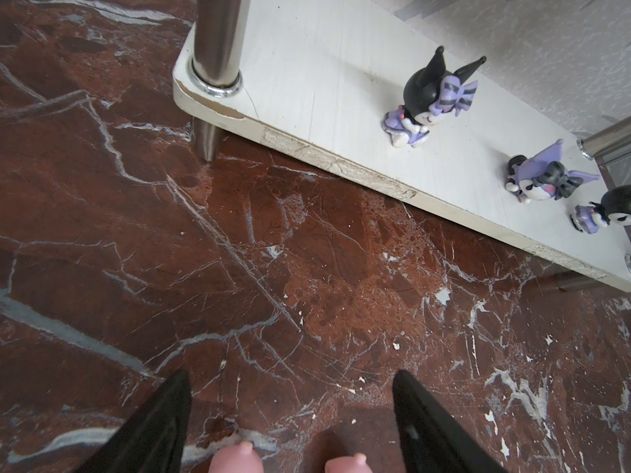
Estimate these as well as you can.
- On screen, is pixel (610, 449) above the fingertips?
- No.
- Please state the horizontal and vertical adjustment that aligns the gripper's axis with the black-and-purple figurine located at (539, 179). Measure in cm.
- The gripper should go 19.8 cm right and 2.9 cm up.
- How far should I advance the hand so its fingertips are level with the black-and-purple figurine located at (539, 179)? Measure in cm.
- 14.5 cm forward.
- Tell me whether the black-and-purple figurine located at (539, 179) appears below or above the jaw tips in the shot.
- In the shot, the black-and-purple figurine located at (539, 179) is above the jaw tips.
